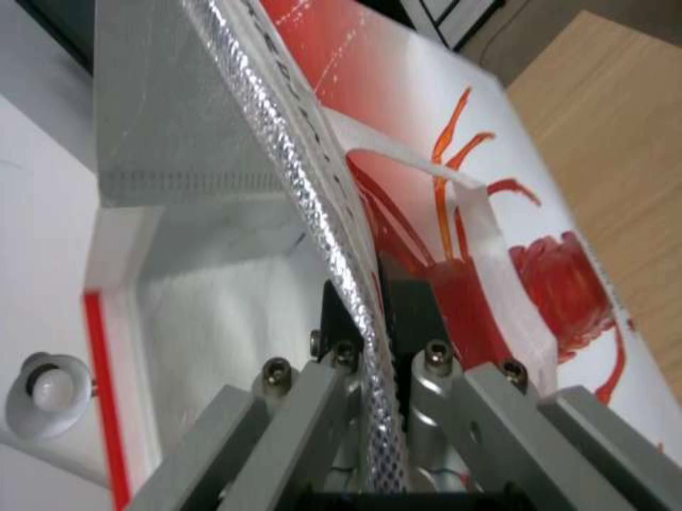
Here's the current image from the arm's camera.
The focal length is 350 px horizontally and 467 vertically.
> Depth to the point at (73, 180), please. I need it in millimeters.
734
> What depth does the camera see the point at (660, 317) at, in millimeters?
314
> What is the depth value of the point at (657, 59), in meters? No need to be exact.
0.44
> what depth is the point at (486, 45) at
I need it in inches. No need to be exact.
90
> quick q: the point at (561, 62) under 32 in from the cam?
Yes
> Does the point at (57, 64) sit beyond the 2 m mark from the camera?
No
